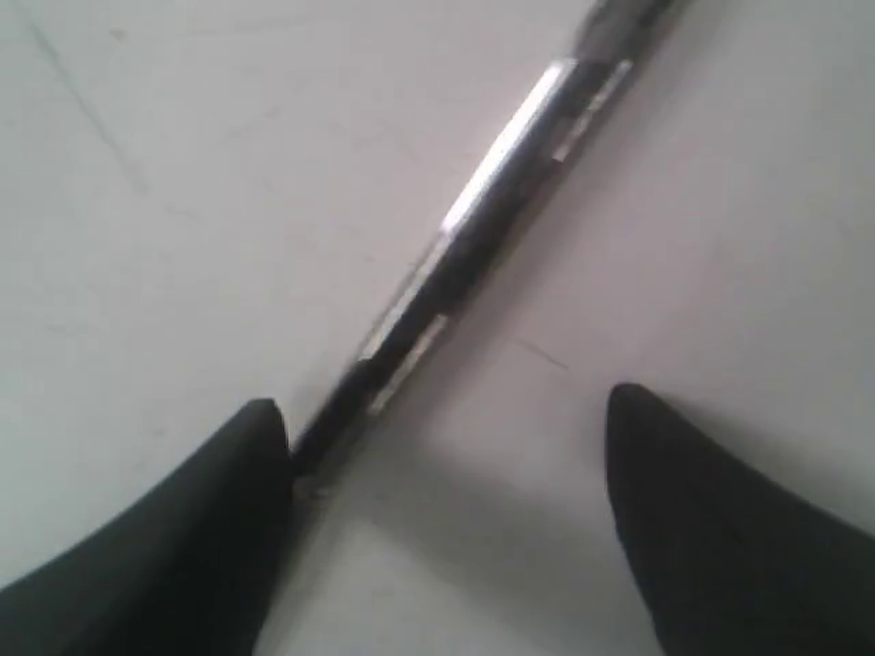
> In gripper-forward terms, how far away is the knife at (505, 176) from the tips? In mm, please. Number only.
12
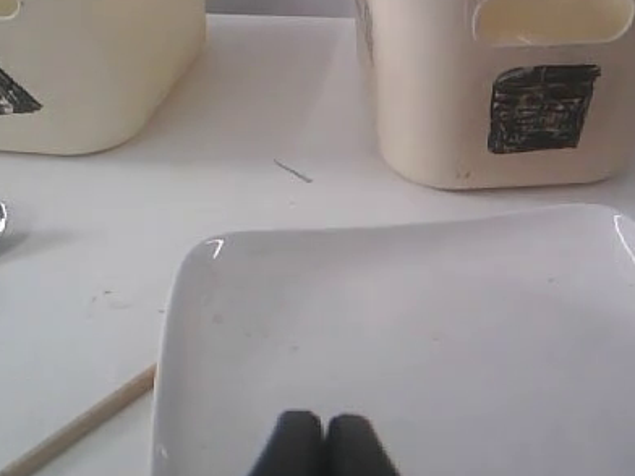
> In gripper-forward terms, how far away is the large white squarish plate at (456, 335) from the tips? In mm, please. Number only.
231
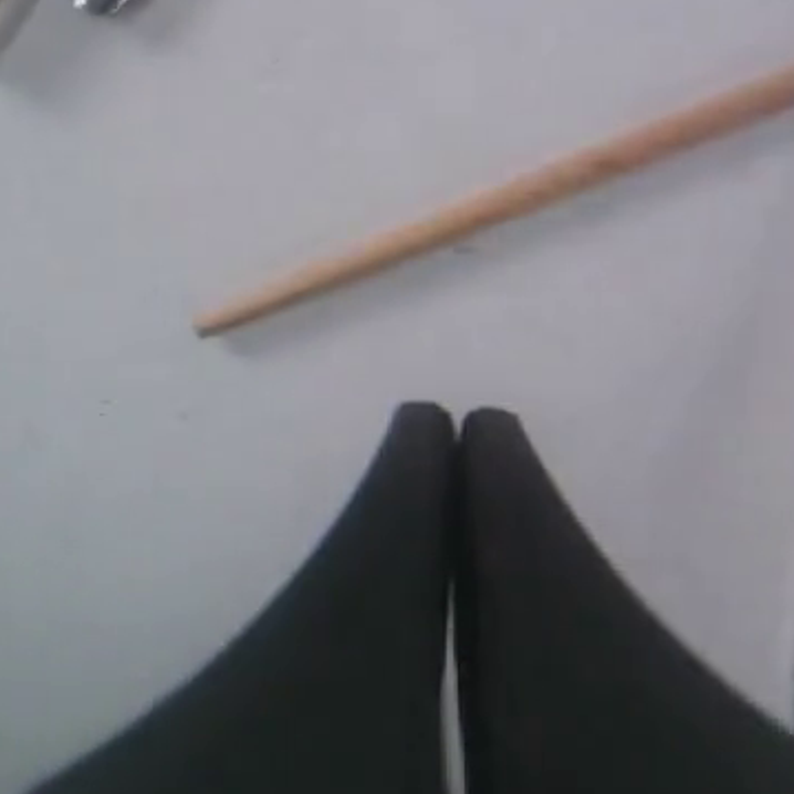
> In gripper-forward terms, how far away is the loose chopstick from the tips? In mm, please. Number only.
122
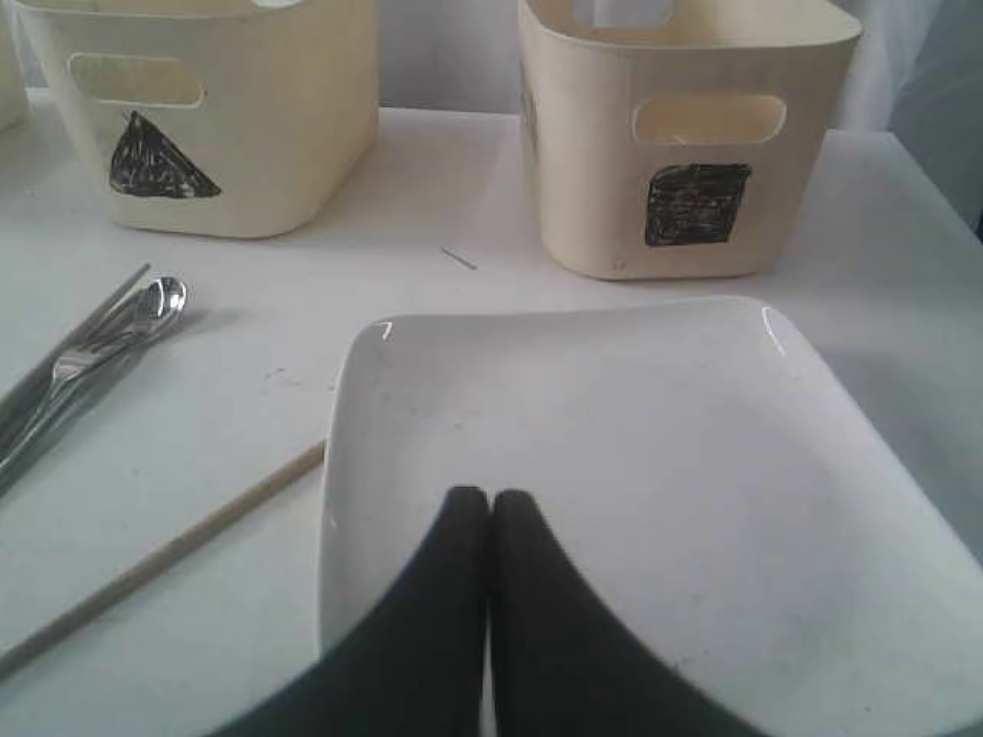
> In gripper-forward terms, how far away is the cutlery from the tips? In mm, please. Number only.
274
